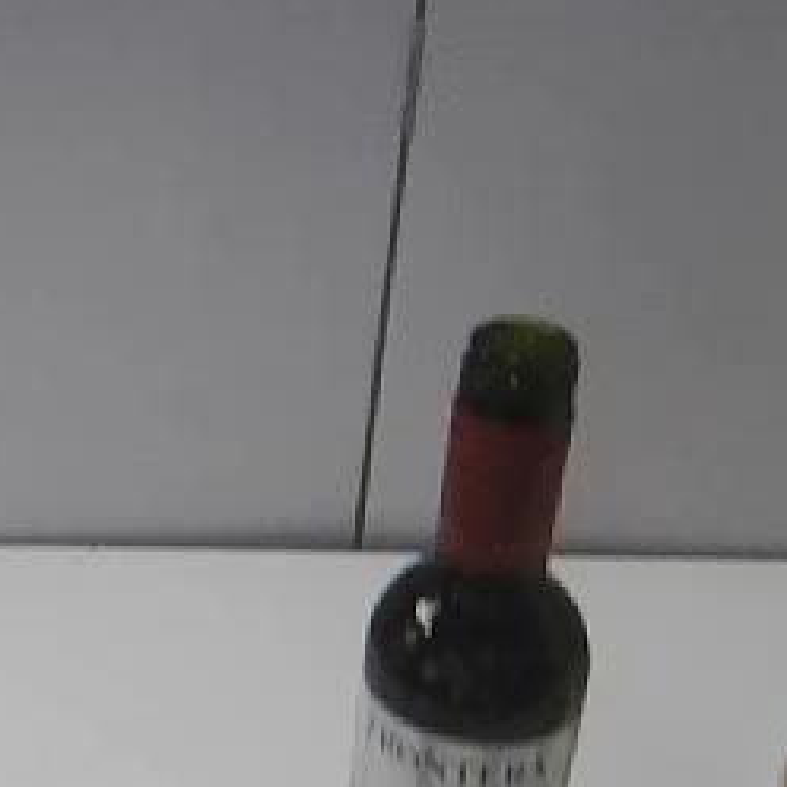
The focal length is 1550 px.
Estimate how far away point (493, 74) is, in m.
0.67
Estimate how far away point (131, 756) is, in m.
0.63
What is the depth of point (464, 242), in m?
0.71
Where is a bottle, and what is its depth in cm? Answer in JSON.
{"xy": [480, 642], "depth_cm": 40.6}
